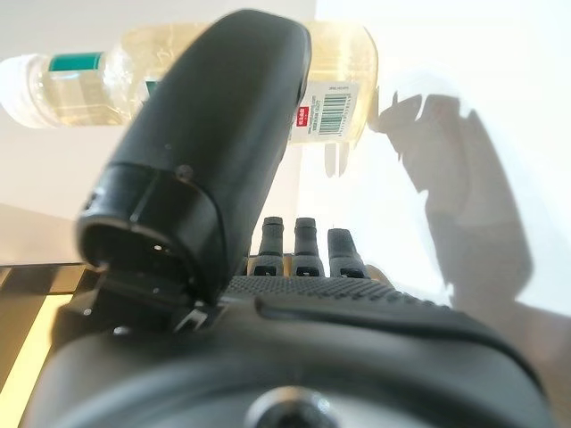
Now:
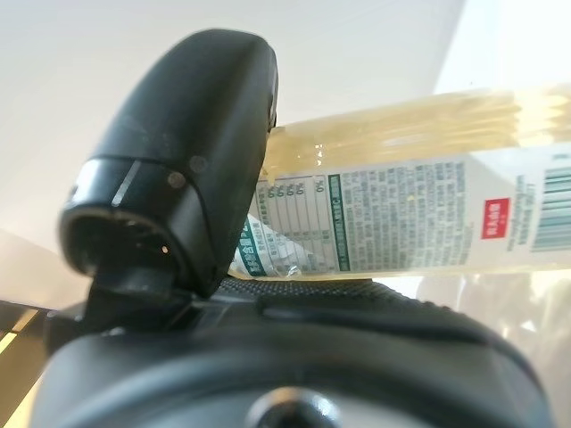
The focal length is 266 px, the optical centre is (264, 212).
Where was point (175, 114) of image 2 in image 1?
moved
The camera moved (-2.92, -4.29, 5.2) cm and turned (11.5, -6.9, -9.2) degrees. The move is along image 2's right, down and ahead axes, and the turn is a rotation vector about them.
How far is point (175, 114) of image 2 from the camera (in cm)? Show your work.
In image 1: it moved, so can't triangulate
Depth by eye ≈ 5.8 cm
